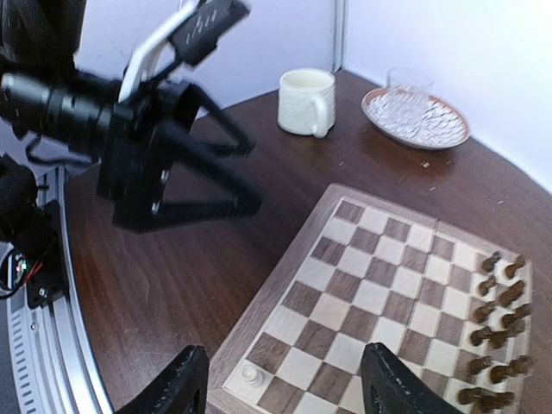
viewer distance to the spot at <131, 15> ... 386 mm
camera range to the spot at <471, 42> ... 416 mm
the spot at <237, 179> to the spot at <131, 15> dist ... 447 mm
distance camera to the spot at <59, 154> ... 460 mm
the spot at <169, 252> distance from viewpoint ... 336 mm
the spot at <461, 42> depth from viewpoint ... 435 mm
the spot at <237, 179> camera distance ... 166 mm
straight-line distance the spot at <59, 154> to the spot at <477, 155> ... 800 mm
